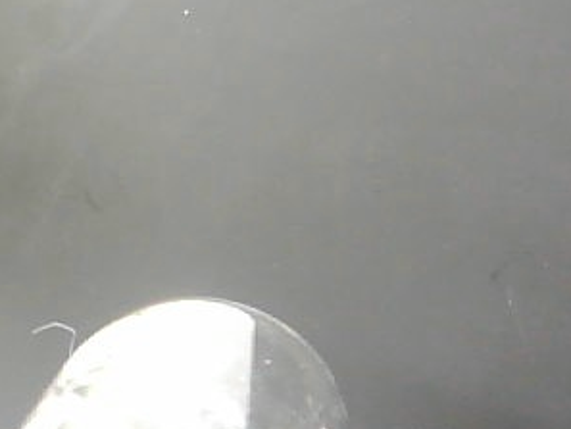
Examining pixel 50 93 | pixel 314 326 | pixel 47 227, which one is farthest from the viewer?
pixel 50 93

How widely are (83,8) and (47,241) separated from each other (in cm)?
18.7

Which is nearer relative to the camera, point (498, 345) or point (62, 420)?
point (62, 420)

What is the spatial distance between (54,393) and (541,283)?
0.24m

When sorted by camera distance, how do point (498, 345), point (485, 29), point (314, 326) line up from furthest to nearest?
point (485, 29) → point (314, 326) → point (498, 345)

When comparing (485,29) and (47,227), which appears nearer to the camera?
(485,29)

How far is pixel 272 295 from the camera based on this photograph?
420 millimetres

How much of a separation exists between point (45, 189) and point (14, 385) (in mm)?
122

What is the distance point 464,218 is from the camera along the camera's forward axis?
1.277 feet

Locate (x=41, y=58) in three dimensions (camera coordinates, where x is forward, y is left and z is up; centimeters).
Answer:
(62.4, 15.5, 9.9)

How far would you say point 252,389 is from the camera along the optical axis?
139 mm

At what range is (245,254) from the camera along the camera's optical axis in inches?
17.38

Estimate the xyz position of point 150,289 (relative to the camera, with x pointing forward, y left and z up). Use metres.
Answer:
(0.463, 0.065, -0.036)

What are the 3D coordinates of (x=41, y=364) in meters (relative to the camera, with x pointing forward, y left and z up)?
(0.473, 0.120, -0.074)

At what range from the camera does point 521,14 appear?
43.8cm

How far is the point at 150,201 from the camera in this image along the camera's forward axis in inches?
19.45

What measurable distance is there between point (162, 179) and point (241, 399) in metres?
0.37

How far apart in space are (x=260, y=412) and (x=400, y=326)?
0.822 ft

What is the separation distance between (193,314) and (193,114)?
0.35m

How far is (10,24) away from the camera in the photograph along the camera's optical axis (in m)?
0.67

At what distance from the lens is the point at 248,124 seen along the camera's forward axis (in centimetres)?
49.0

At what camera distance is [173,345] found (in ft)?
0.52

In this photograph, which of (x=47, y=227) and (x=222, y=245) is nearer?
(x=222, y=245)
